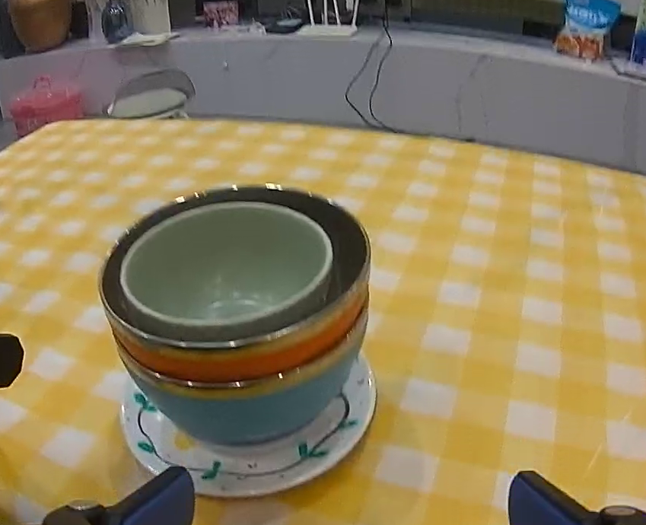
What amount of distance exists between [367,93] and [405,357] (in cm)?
154.7

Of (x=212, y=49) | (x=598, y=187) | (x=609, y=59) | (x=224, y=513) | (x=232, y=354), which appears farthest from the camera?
(x=212, y=49)

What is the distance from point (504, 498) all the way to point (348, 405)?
9.5 cm

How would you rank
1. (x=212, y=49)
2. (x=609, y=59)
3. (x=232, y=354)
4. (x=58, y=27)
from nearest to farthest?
(x=232, y=354) < (x=609, y=59) < (x=212, y=49) < (x=58, y=27)

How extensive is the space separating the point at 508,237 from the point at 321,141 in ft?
0.90

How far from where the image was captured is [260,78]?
186.1 cm

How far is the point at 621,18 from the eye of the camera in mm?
1565

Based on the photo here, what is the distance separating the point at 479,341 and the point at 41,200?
18.98 inches

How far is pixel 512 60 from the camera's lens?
1.57 meters

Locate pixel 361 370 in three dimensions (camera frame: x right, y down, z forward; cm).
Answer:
(2.1, 6.0, 31.4)

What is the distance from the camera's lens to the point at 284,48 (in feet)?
5.84

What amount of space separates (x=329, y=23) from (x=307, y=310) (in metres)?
1.84

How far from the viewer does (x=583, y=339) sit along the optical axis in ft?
1.17

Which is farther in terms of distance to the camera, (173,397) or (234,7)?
(234,7)

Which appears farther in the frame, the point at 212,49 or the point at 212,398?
the point at 212,49

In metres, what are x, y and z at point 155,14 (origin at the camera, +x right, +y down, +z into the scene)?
(-0.655, -0.985, 2.028)

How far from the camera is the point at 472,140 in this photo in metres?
1.74

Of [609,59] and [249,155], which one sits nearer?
[249,155]

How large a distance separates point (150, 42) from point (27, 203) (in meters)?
1.55

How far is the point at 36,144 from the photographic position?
746 mm

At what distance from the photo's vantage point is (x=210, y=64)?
74.33 inches

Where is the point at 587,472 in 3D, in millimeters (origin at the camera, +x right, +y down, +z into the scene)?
(141, 109, 266)

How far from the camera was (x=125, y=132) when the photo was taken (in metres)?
0.74
